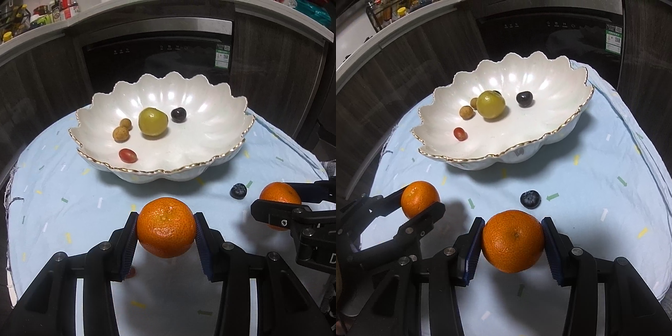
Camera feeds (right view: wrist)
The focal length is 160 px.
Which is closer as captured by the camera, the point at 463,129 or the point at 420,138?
the point at 420,138

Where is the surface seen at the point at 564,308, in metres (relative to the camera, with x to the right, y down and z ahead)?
(0.057, 0.136, 0.101)

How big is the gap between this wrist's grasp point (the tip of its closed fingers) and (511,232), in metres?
0.032

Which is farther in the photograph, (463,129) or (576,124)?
(463,129)

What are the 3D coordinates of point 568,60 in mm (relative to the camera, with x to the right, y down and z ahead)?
(107, -188, 213)

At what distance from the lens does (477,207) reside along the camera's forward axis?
193mm

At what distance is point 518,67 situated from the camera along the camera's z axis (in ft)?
0.938

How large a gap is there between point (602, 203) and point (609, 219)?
0.79 inches

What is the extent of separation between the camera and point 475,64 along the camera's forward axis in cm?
66.3

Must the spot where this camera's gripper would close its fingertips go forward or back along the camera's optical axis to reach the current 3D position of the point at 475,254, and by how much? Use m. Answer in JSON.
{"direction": "back", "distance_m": 0.045}

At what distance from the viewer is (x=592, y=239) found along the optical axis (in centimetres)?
13.3

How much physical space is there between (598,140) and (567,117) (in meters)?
0.054

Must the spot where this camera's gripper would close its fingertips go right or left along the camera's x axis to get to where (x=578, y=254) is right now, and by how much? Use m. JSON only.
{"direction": "right", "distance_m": 0.029}

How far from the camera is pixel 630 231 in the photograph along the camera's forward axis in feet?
0.393

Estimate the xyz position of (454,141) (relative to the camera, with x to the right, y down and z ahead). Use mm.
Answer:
(-83, -44, 255)

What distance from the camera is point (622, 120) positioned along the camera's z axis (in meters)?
0.193

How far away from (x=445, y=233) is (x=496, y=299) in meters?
0.105

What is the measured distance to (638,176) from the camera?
0.145 metres

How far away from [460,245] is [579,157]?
17.2cm

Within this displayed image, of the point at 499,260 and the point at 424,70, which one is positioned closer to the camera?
the point at 499,260

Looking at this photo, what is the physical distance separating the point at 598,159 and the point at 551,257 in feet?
0.488

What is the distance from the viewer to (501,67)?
0.298 m

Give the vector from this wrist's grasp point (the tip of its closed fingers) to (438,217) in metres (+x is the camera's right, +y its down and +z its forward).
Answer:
(-0.069, 0.000, 0.009)

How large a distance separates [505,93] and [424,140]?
7.34 inches

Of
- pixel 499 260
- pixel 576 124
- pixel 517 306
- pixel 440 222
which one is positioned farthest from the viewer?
pixel 576 124

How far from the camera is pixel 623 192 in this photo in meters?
0.145

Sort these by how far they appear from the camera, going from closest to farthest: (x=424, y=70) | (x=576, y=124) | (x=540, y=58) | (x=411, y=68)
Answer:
(x=576, y=124)
(x=540, y=58)
(x=411, y=68)
(x=424, y=70)
